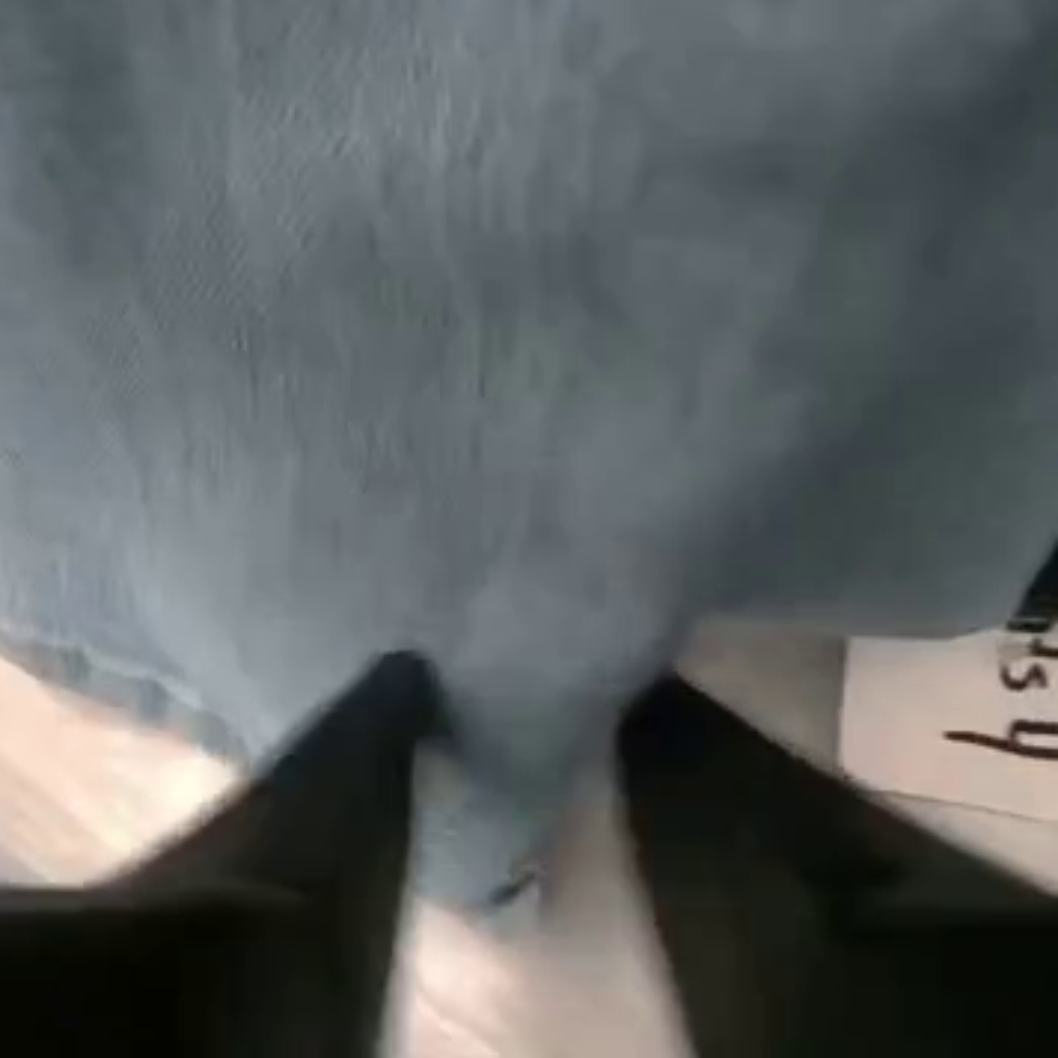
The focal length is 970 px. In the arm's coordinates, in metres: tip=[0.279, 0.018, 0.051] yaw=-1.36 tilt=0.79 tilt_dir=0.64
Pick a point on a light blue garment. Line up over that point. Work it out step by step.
Light blue garment: at (497, 325)
Going straight down, the gripper lands at: (510, 696)
Error right in the picture: about 0.007 m
Error up in the picture: about 0.034 m
Picture right, in the arm's axes = (cos(yaw), sin(yaw)) = (cos(-1.36), sin(-1.36)) = (0.209, -0.978)
Picture up, in the arm's axes = (-sin(yaw), cos(yaw)) = (0.978, 0.209)
Move = error right * picture right + error up * picture up = 0.007 * (0.209, -0.978) + 0.034 * (0.978, 0.209) = (0.035, 0.000) m
Target = tip + move = (0.279, 0.018) + (0.035, 0.000) = (0.314, 0.018) m
Distance to move = sqrt(0.035^2 + 0.000^2) = 0.035 m
Lined up already (within 0.02 m)? 0.035 >= 0.02, so no
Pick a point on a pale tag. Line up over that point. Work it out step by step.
Pale tag: at (982, 717)
Going straight down, the gripper lands at: (510, 696)
Error right in the picture: about 0.054 m
Error up in the picture: about 0.002 m
Picture right, in the arm's axes = (cos(yaw), sin(yaw)) = (cos(-1.36), sin(-1.36)) = (0.209, -0.978)
Picture up, in the arm's axes = (-sin(yaw), cos(yaw)) = (0.978, 0.209)
Move = error right * picture right + error up * picture up = 0.054 * (0.209, -0.978) + 0.002 * (0.978, 0.209) = (0.013, -0.052) m
Target = tip + move = (0.279, 0.018) + (0.013, -0.052) = (0.292, -0.034) m
Distance to move = sqrt(0.013^2 + (-0.052)^2) = 0.054 m
Lined up already (within 0.02 m)? 0.054 >= 0.02, so no
